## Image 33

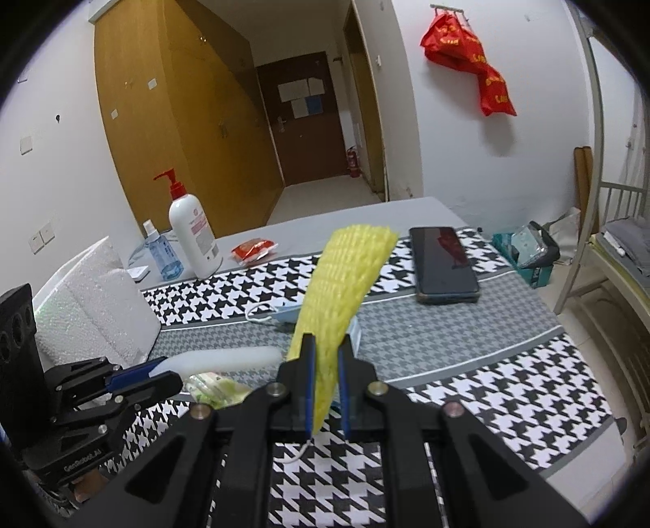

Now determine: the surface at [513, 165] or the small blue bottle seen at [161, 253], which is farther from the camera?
surface at [513, 165]
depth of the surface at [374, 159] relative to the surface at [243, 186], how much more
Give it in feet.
1.5
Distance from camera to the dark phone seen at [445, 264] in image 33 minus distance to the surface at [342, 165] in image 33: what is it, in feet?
-10.7
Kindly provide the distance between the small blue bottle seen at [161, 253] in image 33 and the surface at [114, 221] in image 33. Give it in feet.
4.3
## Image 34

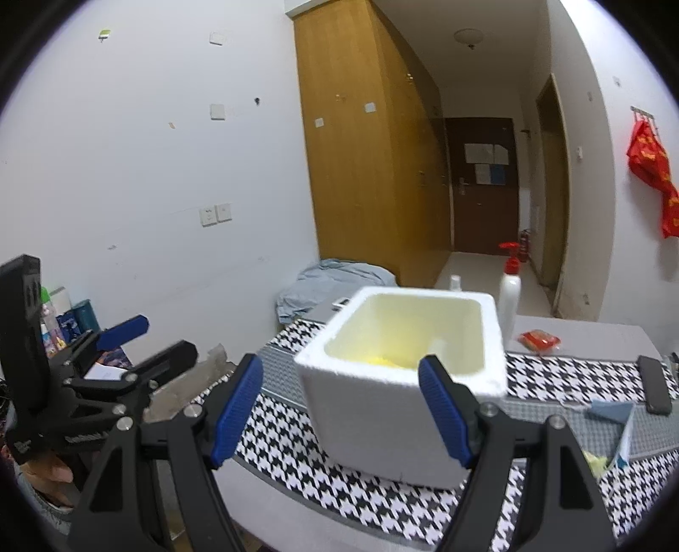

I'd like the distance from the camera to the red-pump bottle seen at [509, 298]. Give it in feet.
1.2
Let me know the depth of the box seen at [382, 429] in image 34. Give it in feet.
0.6
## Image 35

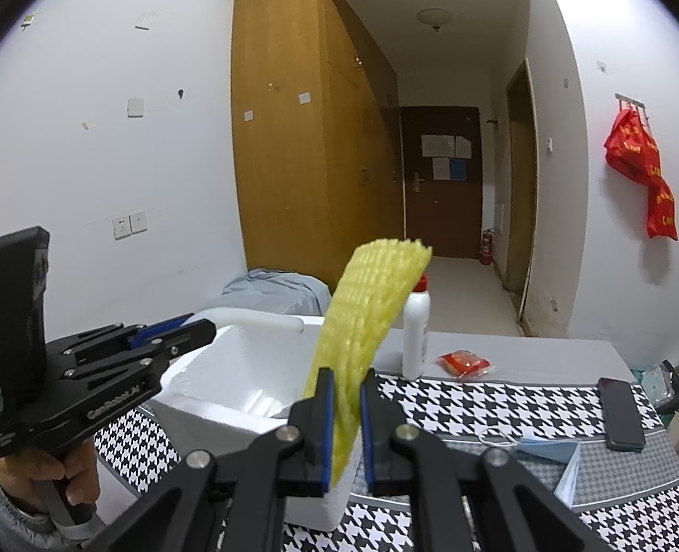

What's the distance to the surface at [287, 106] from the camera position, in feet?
4.5
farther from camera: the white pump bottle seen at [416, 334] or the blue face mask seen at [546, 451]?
white pump bottle
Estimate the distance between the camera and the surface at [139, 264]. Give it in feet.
3.4
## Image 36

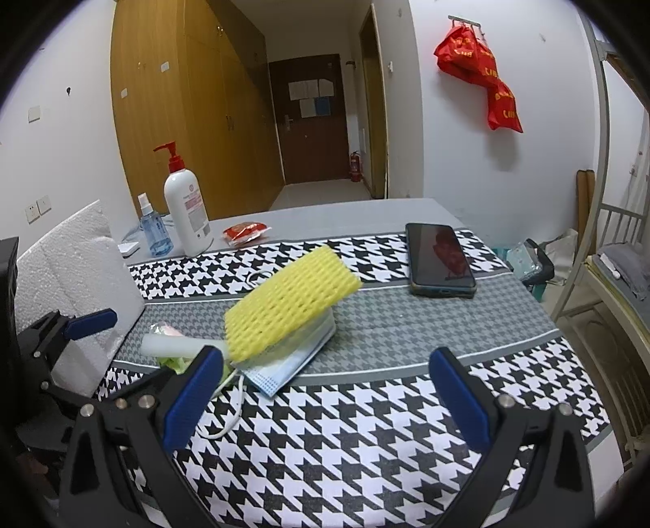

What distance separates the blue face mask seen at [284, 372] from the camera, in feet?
0.6
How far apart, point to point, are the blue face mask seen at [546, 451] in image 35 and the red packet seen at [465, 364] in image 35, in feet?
0.7
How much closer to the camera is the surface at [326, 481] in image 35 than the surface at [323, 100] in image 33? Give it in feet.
9.5
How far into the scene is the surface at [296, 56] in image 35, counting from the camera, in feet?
4.1
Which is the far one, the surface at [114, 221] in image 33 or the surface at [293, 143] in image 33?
surface at [293, 143] in image 33
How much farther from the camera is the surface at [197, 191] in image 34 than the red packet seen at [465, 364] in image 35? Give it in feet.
1.8
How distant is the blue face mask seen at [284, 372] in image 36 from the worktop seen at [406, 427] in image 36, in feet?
0.3
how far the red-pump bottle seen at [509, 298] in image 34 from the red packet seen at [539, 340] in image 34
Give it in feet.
0.4
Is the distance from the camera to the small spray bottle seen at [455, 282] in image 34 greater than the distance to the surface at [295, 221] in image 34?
No
